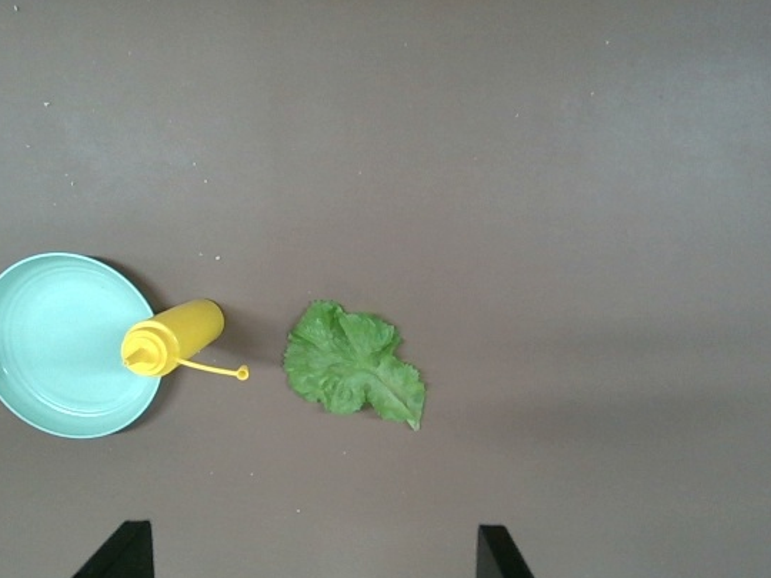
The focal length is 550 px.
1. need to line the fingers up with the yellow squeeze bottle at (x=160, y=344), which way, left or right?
That's left.
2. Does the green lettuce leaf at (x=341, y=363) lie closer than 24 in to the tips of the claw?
yes
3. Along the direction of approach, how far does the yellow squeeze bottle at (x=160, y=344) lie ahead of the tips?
Approximately 10.9 in.
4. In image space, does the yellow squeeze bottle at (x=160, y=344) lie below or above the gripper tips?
In the photo, the yellow squeeze bottle at (x=160, y=344) is above the gripper tips.
